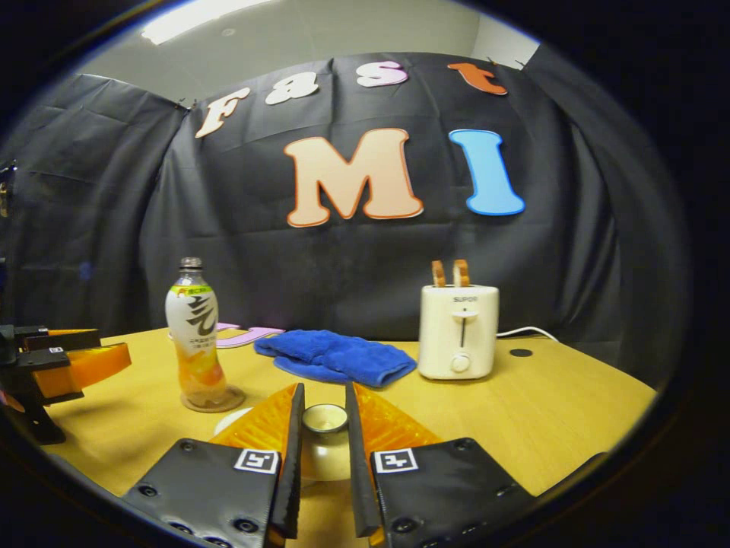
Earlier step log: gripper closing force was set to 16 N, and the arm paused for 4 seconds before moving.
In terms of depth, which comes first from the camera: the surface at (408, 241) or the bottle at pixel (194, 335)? the bottle at pixel (194, 335)
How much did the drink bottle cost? I can't tell its price from the photo.
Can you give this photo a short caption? A robot's gripper reaches over a wooden table in front of a black curtain decorated with colourful letters.
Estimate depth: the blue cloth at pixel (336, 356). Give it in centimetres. approx. 42.3 centimeters
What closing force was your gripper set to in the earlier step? 16 N
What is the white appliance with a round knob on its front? It is a toaster with slices of bread sticking out of the top.
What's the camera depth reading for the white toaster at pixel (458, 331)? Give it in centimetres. approx. 35.1 centimeters
